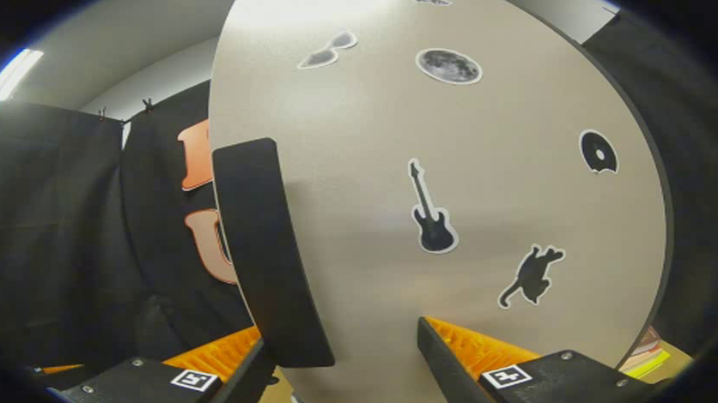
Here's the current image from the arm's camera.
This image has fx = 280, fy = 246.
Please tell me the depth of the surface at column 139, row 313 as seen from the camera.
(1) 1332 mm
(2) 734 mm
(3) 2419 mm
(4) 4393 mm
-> 2
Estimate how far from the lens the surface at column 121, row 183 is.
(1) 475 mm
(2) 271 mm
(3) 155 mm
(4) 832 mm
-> 4
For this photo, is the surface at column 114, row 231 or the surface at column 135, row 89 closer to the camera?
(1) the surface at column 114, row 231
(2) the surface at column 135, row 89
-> 1
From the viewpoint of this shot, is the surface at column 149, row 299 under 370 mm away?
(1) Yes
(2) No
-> 2
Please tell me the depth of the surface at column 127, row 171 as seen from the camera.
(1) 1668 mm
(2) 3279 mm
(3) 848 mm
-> 3
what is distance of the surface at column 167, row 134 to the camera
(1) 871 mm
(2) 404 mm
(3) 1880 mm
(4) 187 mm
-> 1
